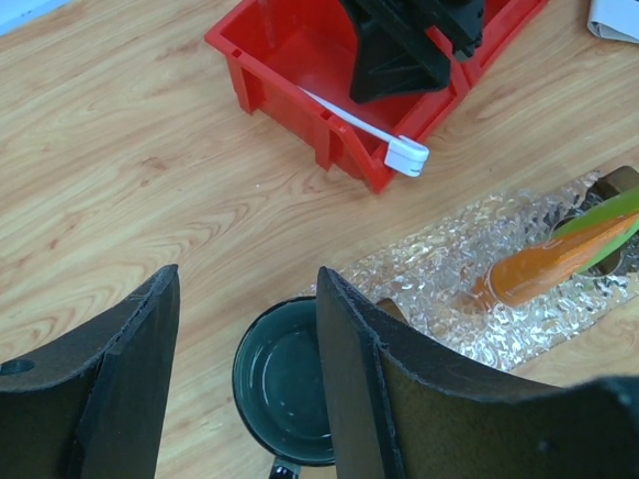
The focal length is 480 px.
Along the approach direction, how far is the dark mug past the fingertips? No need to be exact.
Around 32 mm forward.
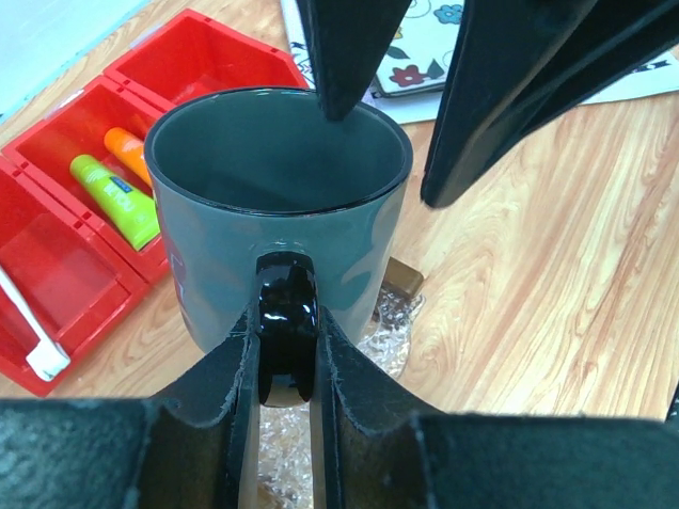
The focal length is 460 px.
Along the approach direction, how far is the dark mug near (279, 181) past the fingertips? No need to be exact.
Around 78 mm forward.
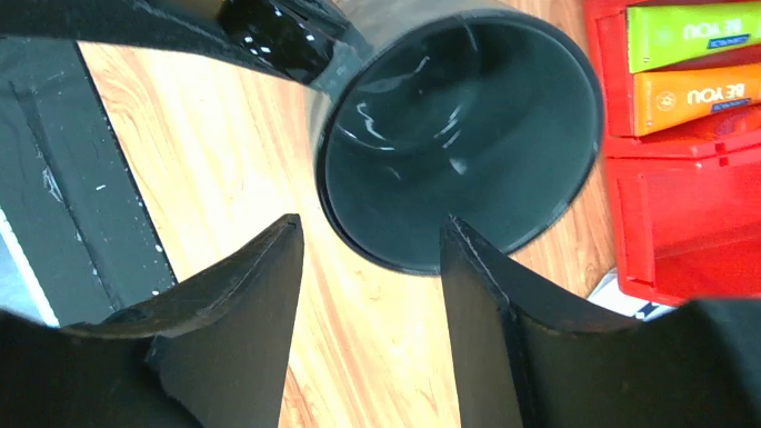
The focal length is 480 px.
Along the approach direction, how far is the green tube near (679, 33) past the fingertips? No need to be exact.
Around 207 mm forward.
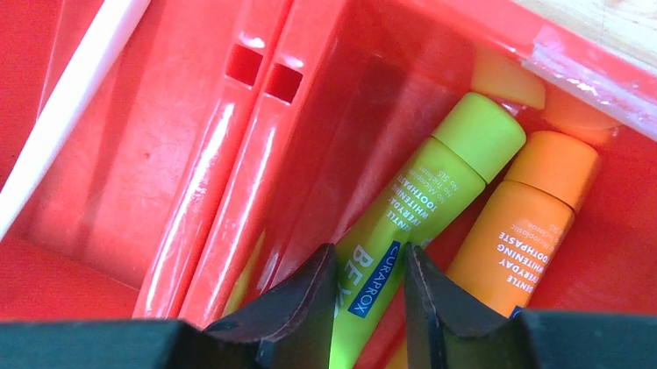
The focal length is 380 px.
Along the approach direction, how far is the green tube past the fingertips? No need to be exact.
Around 16 mm forward.
